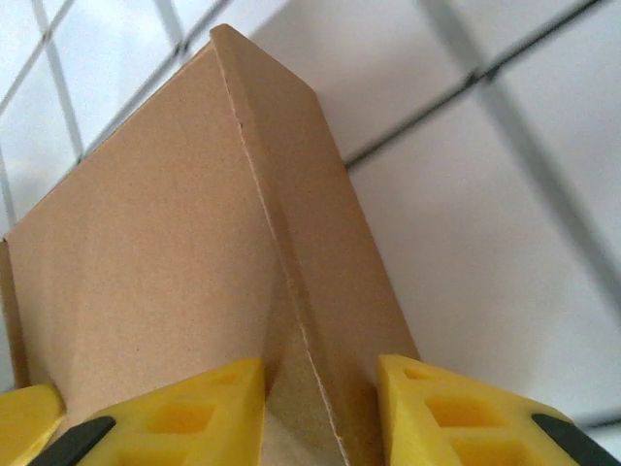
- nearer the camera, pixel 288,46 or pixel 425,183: pixel 425,183
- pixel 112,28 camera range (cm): 22
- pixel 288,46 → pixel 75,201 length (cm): 10
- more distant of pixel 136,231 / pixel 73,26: pixel 73,26
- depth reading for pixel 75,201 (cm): 14
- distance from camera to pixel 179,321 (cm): 11
